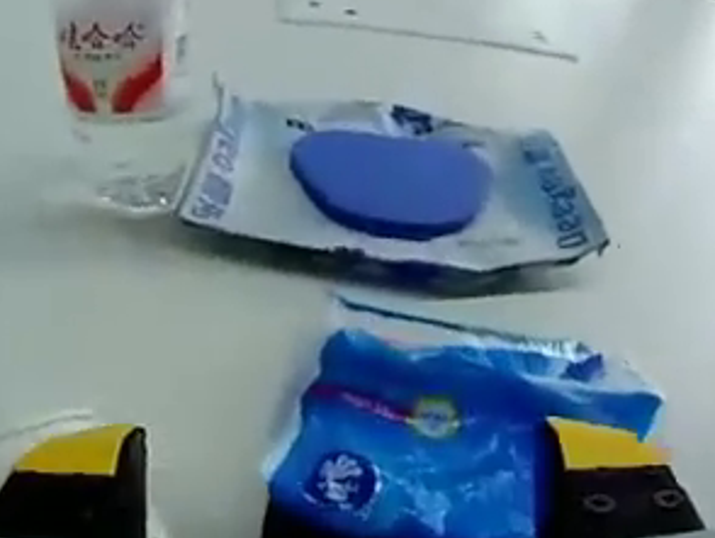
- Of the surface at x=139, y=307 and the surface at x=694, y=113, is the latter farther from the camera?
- Yes.
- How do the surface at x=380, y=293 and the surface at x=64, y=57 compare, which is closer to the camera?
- The surface at x=64, y=57.
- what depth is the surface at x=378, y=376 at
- 6.4 in.
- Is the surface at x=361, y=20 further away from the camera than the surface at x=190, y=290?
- Yes.
